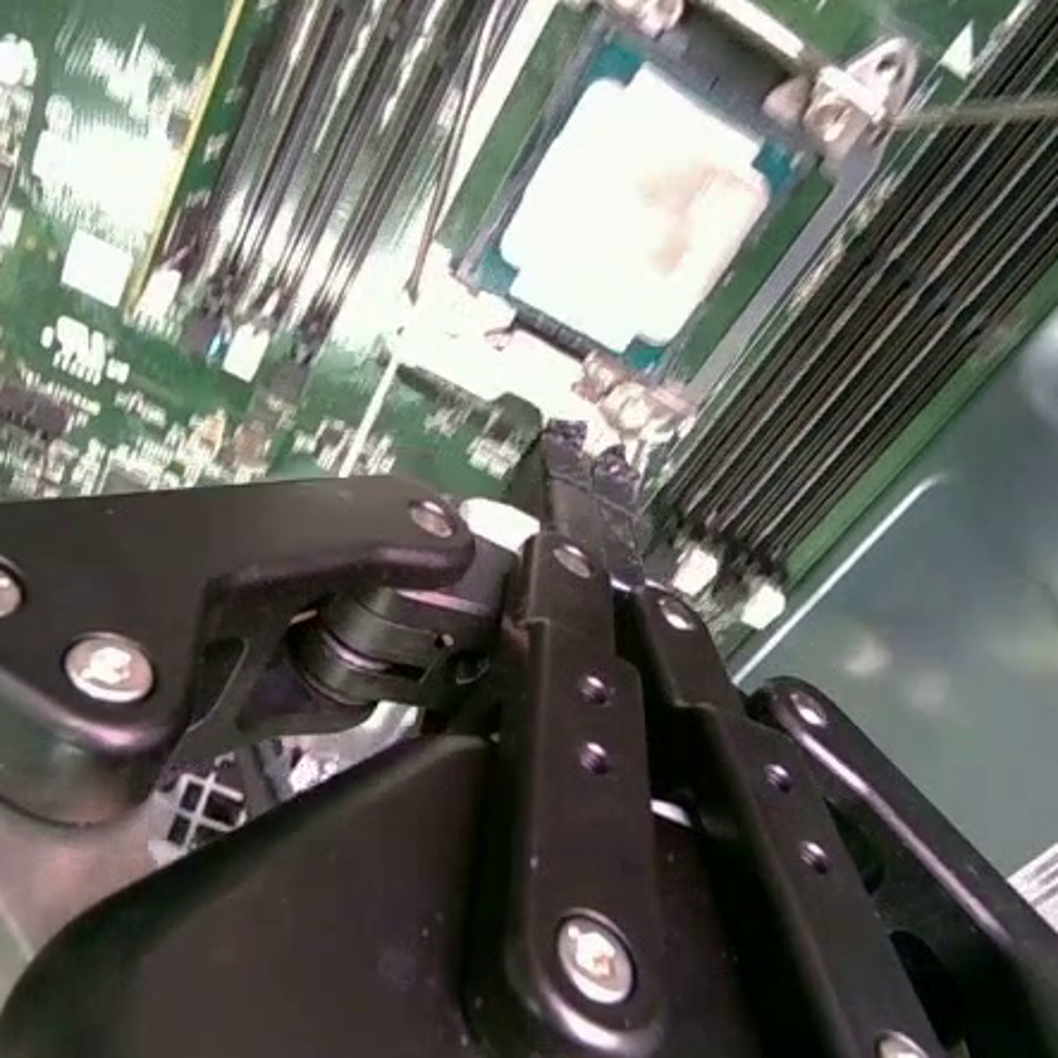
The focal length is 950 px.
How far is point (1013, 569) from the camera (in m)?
0.186
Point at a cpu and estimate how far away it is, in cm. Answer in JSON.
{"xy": [648, 201], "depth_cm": 18.7}
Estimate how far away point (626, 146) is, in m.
0.182
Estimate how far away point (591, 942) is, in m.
0.064
